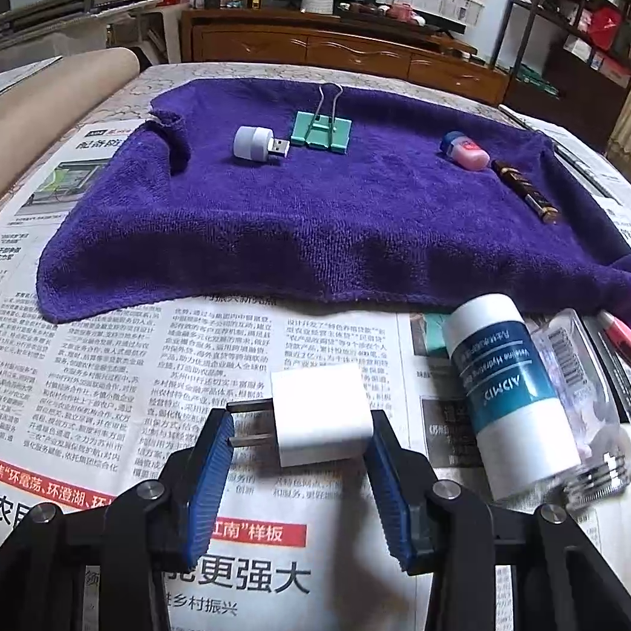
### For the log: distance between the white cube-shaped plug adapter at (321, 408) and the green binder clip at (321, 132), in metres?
0.218

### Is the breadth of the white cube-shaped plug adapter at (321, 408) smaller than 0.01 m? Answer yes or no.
No.

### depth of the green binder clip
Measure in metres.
0.246

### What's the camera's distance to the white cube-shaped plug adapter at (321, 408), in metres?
0.105

